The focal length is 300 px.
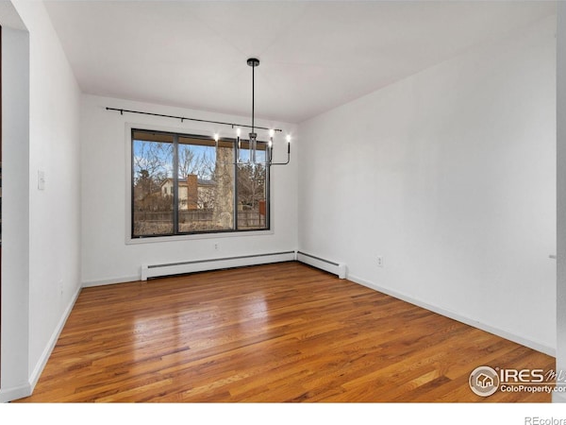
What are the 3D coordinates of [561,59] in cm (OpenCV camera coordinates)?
(102, -55, 109)

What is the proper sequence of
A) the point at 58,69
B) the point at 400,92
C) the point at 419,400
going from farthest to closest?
the point at 400,92, the point at 58,69, the point at 419,400

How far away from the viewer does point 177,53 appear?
9.34 feet

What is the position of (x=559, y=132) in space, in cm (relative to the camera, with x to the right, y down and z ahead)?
(102, -29, 111)

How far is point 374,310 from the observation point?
125 inches

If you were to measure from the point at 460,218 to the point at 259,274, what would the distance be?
285 cm

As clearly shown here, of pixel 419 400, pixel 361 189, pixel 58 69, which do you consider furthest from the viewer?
pixel 361 189

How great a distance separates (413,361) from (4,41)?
10.8 ft

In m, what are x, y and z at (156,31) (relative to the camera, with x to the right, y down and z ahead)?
(-1.05, -1.50, 2.49)

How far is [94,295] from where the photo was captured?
3.64m

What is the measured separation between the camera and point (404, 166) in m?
3.44

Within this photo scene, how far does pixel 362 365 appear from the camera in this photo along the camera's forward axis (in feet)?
6.92

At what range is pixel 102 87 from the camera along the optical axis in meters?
3.71

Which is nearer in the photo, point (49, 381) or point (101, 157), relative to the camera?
point (49, 381)

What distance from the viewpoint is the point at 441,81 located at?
3022 millimetres

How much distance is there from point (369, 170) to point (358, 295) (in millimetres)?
1602

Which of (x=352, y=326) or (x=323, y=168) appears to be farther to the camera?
(x=323, y=168)

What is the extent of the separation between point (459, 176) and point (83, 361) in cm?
351

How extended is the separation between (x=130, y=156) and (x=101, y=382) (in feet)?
10.5

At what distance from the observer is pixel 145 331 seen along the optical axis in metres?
2.64

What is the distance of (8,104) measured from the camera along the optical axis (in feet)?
5.66

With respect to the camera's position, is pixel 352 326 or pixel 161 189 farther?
pixel 161 189

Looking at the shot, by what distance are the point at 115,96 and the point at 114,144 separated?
641mm
